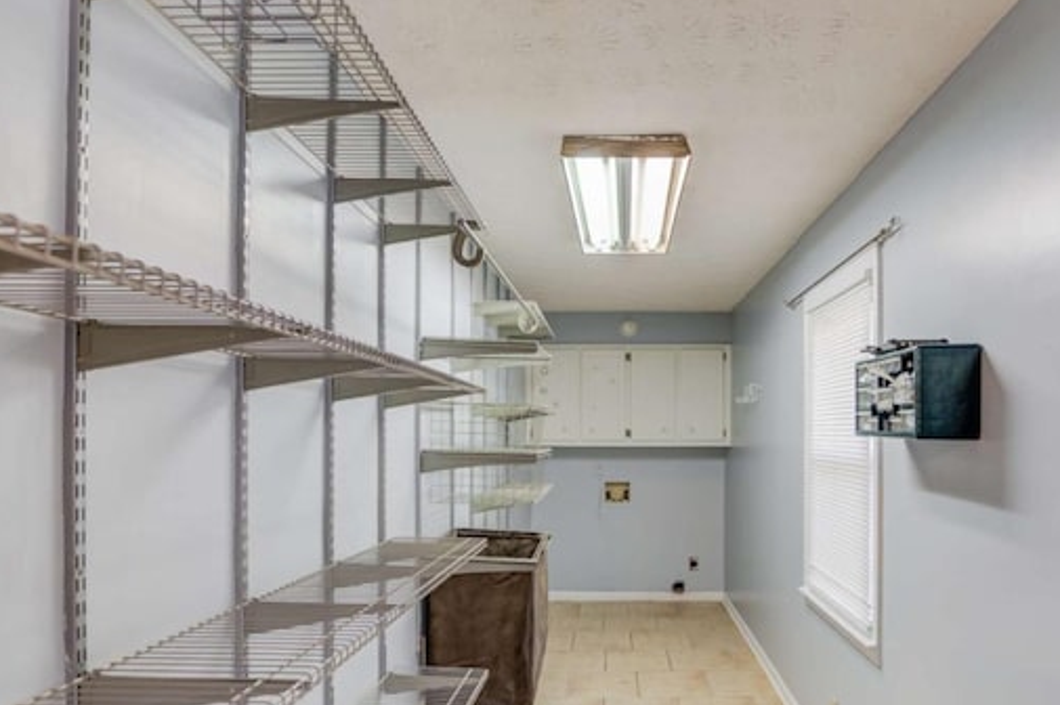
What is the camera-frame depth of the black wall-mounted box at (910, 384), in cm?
175.5
